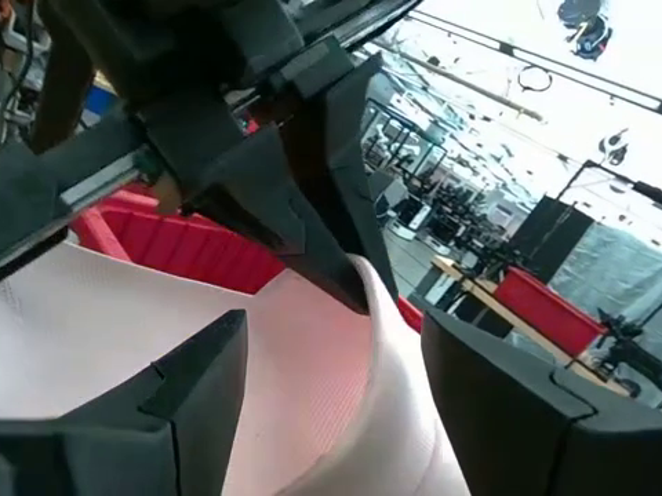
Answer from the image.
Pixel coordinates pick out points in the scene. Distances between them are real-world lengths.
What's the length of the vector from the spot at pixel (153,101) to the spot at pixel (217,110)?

0.016 metres

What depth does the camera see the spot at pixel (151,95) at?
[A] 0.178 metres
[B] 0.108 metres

B

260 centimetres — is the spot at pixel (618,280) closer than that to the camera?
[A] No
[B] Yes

A

